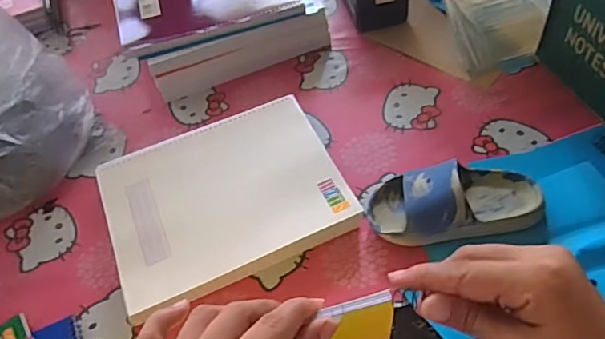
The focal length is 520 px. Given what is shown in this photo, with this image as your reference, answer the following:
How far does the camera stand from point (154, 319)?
0.29 meters

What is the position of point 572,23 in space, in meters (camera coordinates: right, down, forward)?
(0.316, -0.171, 0.595)

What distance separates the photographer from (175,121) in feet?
2.28

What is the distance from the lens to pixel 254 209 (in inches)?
22.38

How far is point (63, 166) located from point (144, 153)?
10.5 centimetres

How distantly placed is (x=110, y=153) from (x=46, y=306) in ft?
0.66

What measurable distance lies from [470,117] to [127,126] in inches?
17.50

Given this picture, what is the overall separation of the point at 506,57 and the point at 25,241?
2.095ft

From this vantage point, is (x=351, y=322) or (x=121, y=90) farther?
(x=121, y=90)

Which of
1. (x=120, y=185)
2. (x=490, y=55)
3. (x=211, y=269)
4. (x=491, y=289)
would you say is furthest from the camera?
(x=490, y=55)

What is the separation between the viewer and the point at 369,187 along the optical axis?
595mm

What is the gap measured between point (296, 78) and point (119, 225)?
1.002 ft

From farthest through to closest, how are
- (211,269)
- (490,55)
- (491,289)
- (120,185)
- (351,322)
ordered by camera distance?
(490,55) → (120,185) → (211,269) → (351,322) → (491,289)

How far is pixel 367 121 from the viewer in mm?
659

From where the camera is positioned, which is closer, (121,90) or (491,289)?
(491,289)

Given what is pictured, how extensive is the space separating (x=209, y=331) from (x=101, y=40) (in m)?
0.68

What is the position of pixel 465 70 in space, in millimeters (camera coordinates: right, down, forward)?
(216, -131, 680)

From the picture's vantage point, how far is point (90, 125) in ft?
2.21

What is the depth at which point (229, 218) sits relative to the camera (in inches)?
22.23

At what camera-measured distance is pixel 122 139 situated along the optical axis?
685 mm

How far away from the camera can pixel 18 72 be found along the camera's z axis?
2.007 ft

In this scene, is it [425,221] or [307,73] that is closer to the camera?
[425,221]

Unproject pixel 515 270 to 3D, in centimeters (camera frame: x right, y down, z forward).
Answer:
(10.7, 5.1, 26.0)
